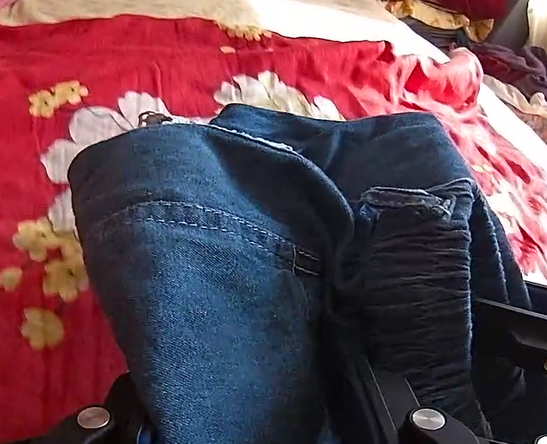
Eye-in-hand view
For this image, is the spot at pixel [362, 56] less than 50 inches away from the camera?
Yes
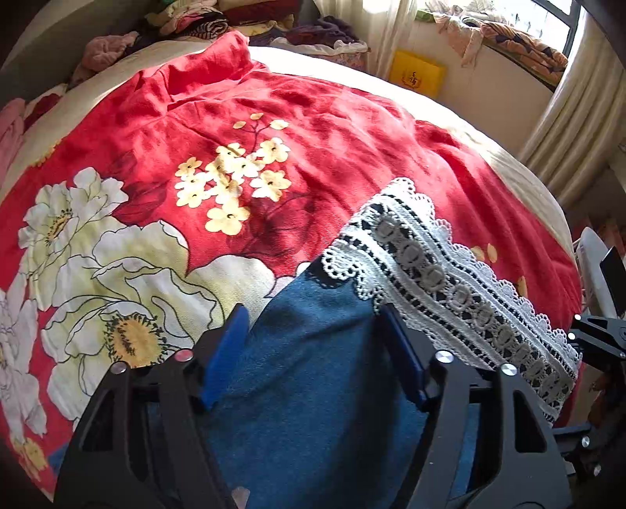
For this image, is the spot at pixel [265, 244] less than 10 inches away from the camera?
Yes
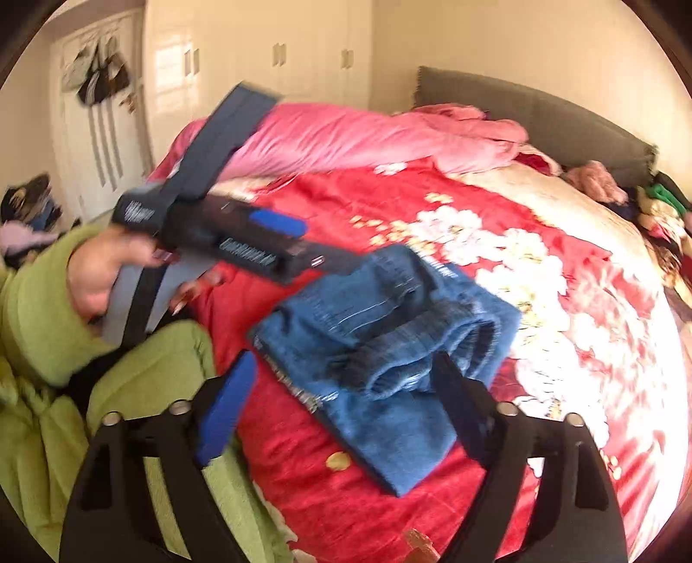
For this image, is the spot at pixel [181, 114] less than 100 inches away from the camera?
Yes
